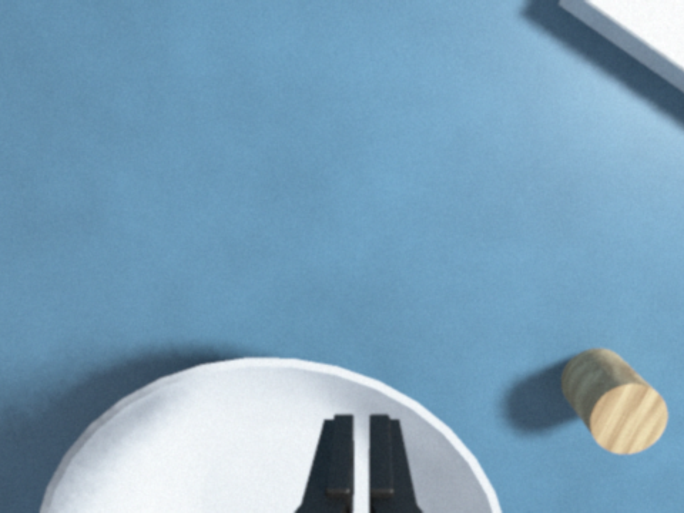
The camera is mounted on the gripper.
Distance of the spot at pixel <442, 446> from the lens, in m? 0.228 m
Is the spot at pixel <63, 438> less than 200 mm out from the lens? no
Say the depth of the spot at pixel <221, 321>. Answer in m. 0.257 m
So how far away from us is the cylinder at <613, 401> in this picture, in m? 0.222 m
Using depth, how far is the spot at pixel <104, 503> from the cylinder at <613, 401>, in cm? 20.8 cm
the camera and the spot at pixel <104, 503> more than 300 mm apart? no
